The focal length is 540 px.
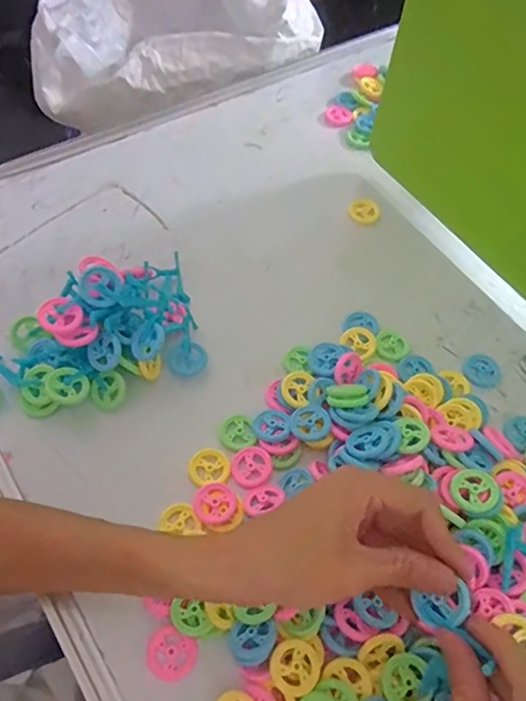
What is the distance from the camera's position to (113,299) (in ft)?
1.289

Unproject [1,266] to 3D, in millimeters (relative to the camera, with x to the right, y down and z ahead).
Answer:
(-236, -75, 493)

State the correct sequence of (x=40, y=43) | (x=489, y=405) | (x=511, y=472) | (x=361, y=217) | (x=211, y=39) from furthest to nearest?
1. (x=40, y=43)
2. (x=211, y=39)
3. (x=361, y=217)
4. (x=489, y=405)
5. (x=511, y=472)

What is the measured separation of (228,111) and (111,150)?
14.1cm

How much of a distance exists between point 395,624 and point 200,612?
0.396 ft

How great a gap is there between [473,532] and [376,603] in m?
0.078

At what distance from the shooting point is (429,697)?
29.3 cm

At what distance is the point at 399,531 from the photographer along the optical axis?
27.9cm

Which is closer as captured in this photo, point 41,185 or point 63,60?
point 41,185

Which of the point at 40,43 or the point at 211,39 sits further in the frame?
the point at 40,43

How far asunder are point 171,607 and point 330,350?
222mm

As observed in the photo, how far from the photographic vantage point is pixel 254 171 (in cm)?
57.6

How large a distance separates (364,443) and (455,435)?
0.216 ft

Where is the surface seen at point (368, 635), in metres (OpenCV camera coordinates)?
(0.064, 0.172, 0.313)

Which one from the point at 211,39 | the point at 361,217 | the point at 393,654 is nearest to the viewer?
the point at 393,654

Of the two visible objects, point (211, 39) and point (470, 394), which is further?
point (211, 39)

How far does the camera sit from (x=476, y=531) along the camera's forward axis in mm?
340

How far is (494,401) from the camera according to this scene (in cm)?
42.9

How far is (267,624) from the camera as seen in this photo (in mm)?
311

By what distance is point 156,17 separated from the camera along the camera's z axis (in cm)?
84.0

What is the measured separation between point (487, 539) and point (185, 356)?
0.829 feet

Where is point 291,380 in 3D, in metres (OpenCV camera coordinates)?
(0.022, 0.024, 0.411)

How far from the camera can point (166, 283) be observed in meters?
0.478
